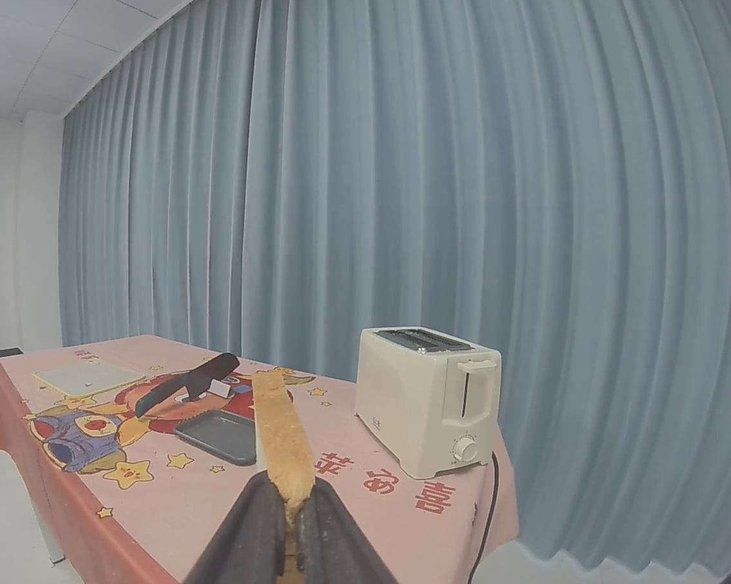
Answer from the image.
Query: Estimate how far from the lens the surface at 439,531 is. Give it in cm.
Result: roughly 30.1 cm
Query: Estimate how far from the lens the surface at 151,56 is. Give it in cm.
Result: roughly 185.8 cm
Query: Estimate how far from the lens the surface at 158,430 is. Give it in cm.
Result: roughly 43.4 cm
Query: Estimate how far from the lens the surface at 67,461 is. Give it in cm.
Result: roughly 29.9 cm
